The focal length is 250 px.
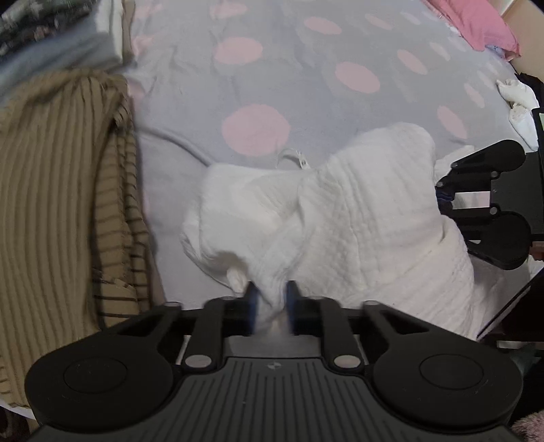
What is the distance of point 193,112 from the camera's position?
251 mm

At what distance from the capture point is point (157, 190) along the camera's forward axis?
0.226m

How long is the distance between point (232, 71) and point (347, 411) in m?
0.339

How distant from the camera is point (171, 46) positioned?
28.3 centimetres

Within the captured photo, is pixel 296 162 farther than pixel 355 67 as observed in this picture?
No

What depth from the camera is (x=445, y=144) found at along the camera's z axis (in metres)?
0.293

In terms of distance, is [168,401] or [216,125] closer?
[168,401]

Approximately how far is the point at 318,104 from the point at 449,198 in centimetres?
18.2

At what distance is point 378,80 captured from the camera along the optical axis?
0.309m

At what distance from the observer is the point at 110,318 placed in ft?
0.446

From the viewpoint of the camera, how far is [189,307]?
0.206m

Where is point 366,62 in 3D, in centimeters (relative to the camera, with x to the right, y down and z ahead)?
(15.1, -26.0, 31.9)

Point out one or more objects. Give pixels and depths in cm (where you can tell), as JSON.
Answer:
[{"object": "pink pillow", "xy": [476, 24]}, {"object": "white textured garment", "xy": [367, 211], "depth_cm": 13.5}, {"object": "folded brown striped garment", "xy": [61, 190], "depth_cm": 14.5}]

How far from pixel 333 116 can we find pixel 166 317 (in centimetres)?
27.3

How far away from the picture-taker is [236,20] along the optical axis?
31.7 cm

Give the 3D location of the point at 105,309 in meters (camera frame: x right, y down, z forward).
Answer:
(-0.111, 0.055, 0.137)

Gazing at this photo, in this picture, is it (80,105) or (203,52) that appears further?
(203,52)

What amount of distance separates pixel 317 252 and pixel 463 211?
0.144 meters
